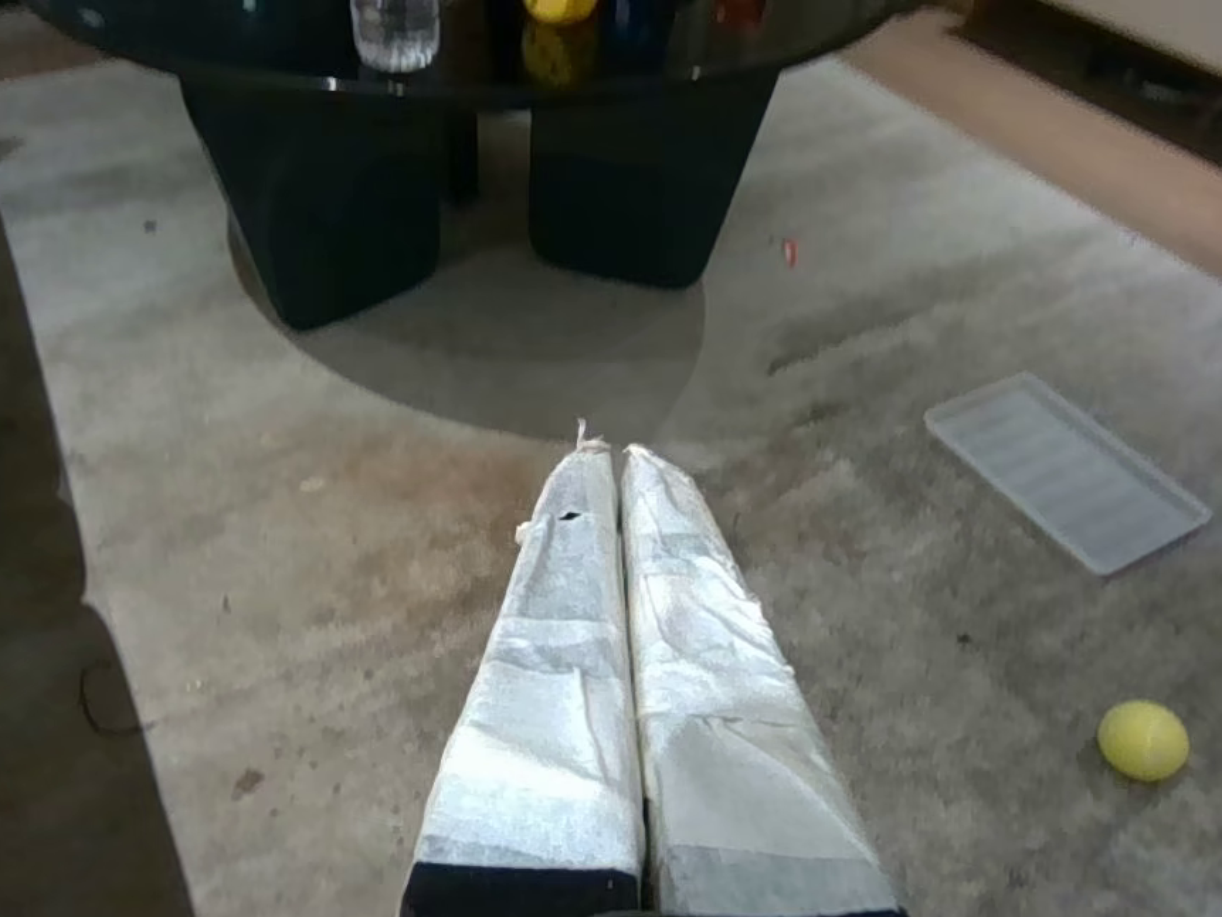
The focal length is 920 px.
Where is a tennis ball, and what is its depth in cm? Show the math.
Pixel: (1140, 727)
Edge pixels: (1115, 767), (1172, 711)
Apparent size = sqrt((1172 - 1115)^2 + (767 - 711)^2) = 80 px
True size ≈ 6.6 cm
Depth = focal length * true size / apparent size = 920 * 6.6 / 80 = 75.9 cm
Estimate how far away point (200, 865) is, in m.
0.734
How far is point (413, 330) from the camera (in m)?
1.190
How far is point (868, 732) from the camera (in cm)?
82.4
